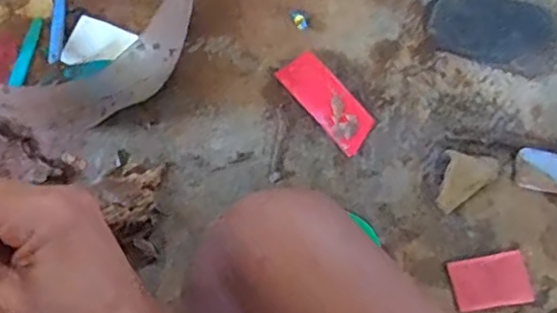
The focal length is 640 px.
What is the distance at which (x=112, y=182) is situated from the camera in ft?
1.974

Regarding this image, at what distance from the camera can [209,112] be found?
0.640 m

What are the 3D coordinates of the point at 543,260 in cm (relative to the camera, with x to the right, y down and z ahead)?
(24.6, 9.6, 61.0)

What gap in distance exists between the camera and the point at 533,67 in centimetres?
65.7

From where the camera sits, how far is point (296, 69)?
64.5 centimetres

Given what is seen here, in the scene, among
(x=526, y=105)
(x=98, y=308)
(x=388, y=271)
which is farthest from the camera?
(x=526, y=105)

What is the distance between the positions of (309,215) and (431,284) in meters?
0.221

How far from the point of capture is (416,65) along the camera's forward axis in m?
0.667

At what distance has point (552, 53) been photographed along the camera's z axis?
2.141ft

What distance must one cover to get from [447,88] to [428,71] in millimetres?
26

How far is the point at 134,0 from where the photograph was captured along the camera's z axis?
2.147ft

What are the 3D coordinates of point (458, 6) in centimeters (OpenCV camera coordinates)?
(17.4, -14.6, 62.7)

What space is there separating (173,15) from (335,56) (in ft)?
0.610

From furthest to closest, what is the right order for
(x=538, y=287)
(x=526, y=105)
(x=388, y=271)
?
(x=526, y=105), (x=538, y=287), (x=388, y=271)

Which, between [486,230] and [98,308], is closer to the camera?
[98,308]

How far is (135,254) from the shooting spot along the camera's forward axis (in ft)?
1.916

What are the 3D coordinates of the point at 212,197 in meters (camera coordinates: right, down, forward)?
(-0.063, 0.039, 0.616)

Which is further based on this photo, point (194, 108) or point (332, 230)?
point (194, 108)

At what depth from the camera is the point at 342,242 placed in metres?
0.432

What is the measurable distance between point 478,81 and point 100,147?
0.386m

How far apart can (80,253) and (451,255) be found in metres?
0.391

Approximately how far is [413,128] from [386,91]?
0.152 ft

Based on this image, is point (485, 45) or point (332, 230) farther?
point (485, 45)
